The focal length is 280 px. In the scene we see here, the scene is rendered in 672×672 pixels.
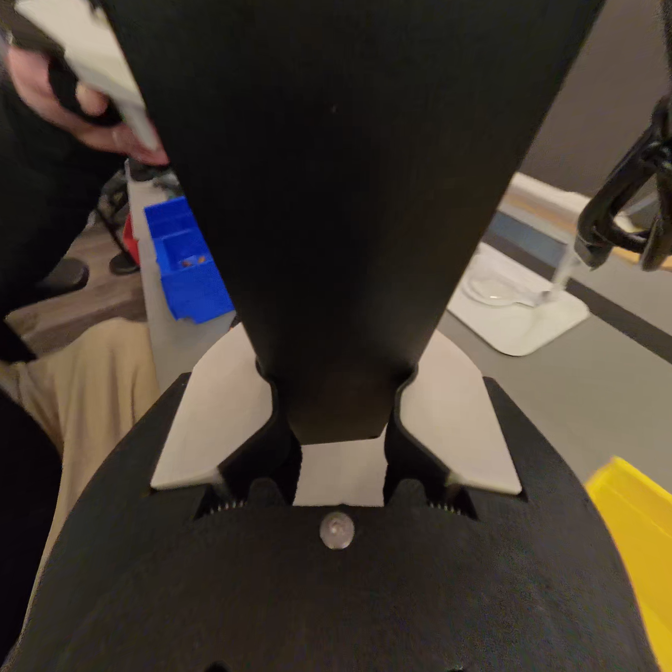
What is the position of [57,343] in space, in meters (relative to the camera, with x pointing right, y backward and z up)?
(-1.345, -1.360, -0.038)

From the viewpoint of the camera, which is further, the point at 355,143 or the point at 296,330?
the point at 296,330

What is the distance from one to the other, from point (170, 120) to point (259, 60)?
14mm

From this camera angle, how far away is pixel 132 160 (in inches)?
32.70

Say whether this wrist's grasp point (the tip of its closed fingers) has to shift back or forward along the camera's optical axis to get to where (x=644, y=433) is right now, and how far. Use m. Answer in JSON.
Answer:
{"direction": "forward", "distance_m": 0.152}

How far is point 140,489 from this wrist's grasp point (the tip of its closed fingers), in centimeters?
10.3

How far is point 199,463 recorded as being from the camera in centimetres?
6.3

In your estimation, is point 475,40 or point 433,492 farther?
point 433,492

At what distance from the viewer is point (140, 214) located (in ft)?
2.252

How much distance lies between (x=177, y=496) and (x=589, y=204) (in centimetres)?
13.8

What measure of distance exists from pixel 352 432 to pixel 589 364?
1.262 ft

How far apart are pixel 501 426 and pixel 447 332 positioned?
0.344 metres

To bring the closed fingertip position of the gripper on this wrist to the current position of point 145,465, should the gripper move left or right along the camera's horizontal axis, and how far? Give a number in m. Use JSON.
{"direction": "left", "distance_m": 0.043}

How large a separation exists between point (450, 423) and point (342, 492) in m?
0.244

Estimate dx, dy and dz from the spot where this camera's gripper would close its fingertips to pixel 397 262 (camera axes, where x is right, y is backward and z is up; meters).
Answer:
(0.011, 0.088, 0.004)

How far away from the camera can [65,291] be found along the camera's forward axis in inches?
15.81

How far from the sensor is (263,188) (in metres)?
0.043

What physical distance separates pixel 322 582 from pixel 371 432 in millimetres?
82

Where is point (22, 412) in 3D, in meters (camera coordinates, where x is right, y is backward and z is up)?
(-0.365, -0.329, -0.089)

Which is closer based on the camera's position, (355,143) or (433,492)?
(355,143)

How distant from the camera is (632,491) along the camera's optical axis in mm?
187

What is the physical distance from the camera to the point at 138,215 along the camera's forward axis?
0.683 m

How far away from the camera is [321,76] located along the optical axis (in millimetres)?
33

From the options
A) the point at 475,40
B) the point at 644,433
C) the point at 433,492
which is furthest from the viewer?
the point at 644,433

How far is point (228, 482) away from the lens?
0.206ft

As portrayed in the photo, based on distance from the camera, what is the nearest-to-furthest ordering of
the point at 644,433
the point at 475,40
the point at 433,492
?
the point at 475,40, the point at 433,492, the point at 644,433

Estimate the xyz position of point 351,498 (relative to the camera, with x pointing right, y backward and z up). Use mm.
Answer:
(15, -274, -158)
